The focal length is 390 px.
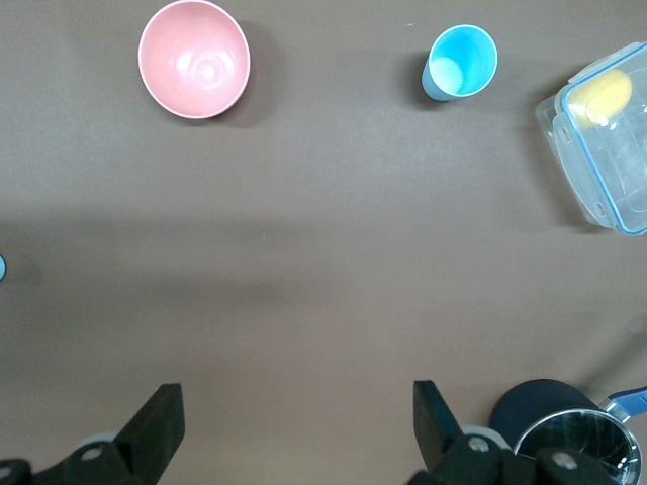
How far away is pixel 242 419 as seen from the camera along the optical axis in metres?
0.599

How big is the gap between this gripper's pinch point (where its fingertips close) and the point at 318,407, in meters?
0.469

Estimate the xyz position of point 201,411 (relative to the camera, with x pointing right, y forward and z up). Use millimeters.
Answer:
(-191, 597, -258)

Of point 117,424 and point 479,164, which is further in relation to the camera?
point 117,424

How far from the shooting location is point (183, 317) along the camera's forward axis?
0.571m

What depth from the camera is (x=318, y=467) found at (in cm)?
61.1

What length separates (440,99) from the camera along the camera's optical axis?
503 millimetres

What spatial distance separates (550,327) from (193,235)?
53.0 cm

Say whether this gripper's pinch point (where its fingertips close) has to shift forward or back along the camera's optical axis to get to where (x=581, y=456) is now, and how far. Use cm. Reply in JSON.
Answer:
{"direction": "back", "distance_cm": 6.9}

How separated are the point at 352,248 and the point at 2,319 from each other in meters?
0.531

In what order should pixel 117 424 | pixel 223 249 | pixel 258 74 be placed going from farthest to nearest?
pixel 117 424, pixel 223 249, pixel 258 74

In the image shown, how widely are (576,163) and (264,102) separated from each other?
0.399m

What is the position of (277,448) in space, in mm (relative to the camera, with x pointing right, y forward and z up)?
(-76, 606, -318)

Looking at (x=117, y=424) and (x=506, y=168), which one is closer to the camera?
(x=506, y=168)

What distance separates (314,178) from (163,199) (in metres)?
0.213

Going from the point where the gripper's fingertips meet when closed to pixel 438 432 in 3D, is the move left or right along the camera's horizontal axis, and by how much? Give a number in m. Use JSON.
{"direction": "right", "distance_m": 0.044}

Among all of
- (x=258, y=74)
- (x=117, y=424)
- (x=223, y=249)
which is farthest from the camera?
(x=117, y=424)

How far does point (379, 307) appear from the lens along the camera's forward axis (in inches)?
22.19

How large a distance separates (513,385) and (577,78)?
0.425 m

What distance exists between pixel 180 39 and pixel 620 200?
22.66 inches

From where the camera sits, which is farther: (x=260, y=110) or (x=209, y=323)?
(x=209, y=323)

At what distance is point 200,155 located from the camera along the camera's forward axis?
53.0cm

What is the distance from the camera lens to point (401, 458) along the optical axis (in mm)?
606

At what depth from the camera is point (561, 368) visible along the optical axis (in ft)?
1.888

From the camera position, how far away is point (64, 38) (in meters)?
0.509

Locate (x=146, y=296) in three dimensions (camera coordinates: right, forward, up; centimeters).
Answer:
(-26.2, 56.7, -7.6)

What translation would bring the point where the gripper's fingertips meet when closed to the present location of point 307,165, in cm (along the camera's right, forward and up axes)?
(-1.4, 36.7, 16.7)
